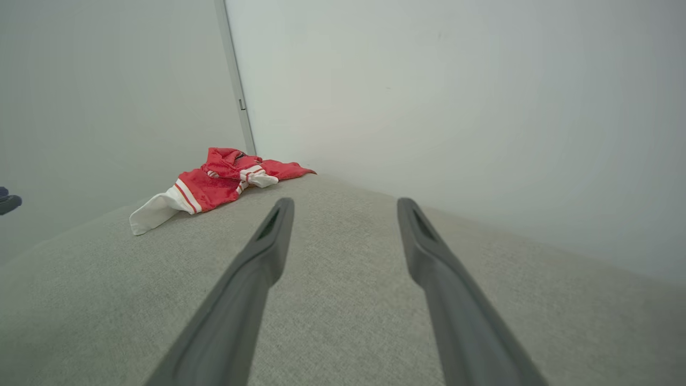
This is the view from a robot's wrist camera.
- Depth of the point at [444, 38] from the viewer?
- 17.7 inches
- How far away does the point at [595, 141] sit from the point where this was shot?
- 14.5 inches
- How far do you reckon the point at [476, 35] is from the point at [462, 42]?
- 0.9 inches
- Find the distance between the point at [591, 112] and the camera.
- 14.2 inches
- The point at [476, 35] — depth?
- 16.5 inches
- Work out how far the point at [505, 152] is from the camera's viewpoint.
- 17.7 inches
